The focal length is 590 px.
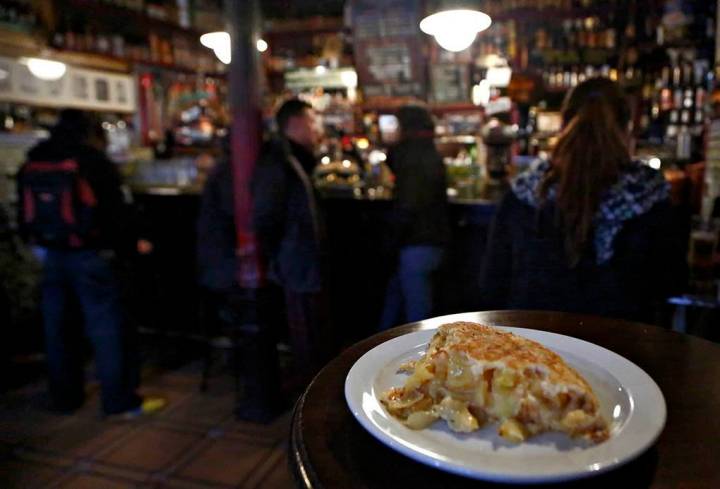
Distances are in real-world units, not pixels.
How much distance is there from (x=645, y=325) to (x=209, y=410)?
8.16 ft

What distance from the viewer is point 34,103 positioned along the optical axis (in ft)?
18.1

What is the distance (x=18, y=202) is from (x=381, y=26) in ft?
13.8

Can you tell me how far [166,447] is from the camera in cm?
280

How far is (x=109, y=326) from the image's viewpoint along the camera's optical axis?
3.06 metres

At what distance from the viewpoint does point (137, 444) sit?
2.84m

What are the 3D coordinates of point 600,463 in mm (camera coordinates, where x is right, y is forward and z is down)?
(283, 690, 258)

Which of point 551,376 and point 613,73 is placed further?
point 613,73

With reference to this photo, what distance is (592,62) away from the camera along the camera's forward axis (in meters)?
6.09

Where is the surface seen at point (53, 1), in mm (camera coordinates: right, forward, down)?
(-2759, 5270, -2188)

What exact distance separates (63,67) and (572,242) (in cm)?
559

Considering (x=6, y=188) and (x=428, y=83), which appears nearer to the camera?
(x=6, y=188)

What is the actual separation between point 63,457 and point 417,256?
2.05 meters

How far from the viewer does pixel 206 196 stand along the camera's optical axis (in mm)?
3037

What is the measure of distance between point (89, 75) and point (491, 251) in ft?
18.1

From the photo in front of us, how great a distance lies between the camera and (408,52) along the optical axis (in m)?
6.07

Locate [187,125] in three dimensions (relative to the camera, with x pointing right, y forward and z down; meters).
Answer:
(-2.05, 6.97, -1.42)

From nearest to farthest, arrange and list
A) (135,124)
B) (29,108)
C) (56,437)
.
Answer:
(56,437) < (29,108) < (135,124)

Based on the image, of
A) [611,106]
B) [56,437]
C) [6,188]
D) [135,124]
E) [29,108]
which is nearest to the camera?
[611,106]

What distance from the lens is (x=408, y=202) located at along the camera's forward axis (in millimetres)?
3283

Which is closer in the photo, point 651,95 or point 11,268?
point 11,268

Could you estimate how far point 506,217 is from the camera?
199 centimetres

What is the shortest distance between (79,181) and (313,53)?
4.86 metres
